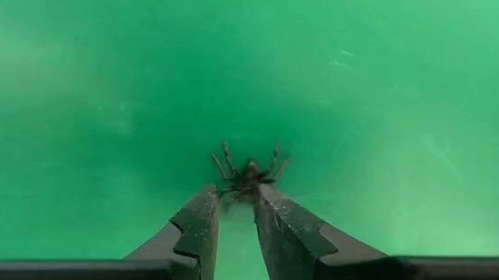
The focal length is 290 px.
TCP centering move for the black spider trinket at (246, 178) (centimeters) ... 0.0 right, 0.9 up
